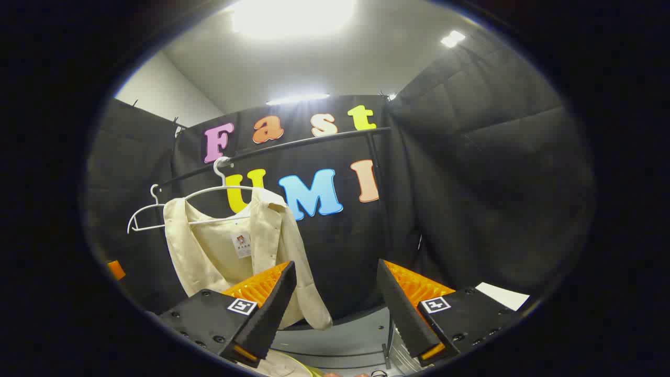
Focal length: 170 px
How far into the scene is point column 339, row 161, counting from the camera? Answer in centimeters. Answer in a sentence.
Point column 339, row 161 appears at a camera distance of 113.5 cm.
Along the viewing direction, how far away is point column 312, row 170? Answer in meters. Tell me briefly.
Point column 312, row 170 sits 1.093 m from the camera.
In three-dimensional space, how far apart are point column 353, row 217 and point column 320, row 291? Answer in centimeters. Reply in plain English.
Straight-line distance, point column 353, row 217 to point column 320, row 291: 67.6 cm.
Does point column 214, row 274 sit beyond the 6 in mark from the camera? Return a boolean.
True
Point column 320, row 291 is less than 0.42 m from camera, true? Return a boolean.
False
